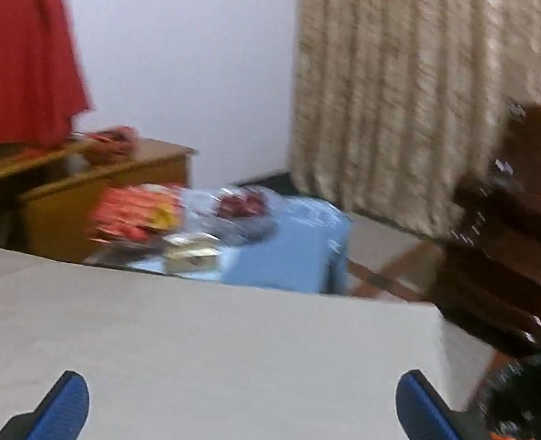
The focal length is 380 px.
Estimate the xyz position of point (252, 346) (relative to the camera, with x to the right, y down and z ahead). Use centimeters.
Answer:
(-3.0, 21.7, 62.7)

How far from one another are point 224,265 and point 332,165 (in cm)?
198.5

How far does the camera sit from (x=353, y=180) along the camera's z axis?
2.634m

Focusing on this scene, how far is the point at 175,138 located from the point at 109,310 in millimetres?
1620

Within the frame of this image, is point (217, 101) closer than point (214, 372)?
No

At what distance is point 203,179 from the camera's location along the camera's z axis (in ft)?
7.895

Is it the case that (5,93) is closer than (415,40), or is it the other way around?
(5,93)

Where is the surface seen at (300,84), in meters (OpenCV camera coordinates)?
(0.233, -1.028, 2.739)

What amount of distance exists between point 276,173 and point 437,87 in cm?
137.8

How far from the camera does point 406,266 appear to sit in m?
1.956

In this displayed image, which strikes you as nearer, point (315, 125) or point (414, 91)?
point (414, 91)

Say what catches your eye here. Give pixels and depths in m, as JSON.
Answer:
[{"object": "table", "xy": [179, 392], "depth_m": 0.521}]

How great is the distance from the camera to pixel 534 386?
51.6cm

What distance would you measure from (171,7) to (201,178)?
1.106 m

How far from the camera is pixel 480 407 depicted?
1.495 feet

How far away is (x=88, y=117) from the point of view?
5.659 feet

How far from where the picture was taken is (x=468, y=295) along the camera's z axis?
1.388 metres

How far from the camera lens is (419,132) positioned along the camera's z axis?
223.7cm
